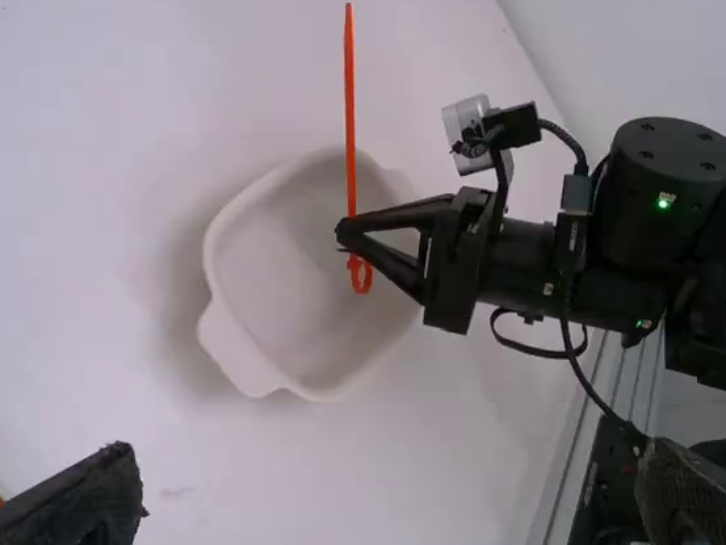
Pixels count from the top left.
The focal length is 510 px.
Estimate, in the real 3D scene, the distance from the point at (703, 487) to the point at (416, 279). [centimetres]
26.0
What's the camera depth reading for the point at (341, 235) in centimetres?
34.7
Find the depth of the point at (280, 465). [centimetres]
32.9
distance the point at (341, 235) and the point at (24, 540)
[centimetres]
28.8
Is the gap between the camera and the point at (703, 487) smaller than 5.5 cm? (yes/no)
no
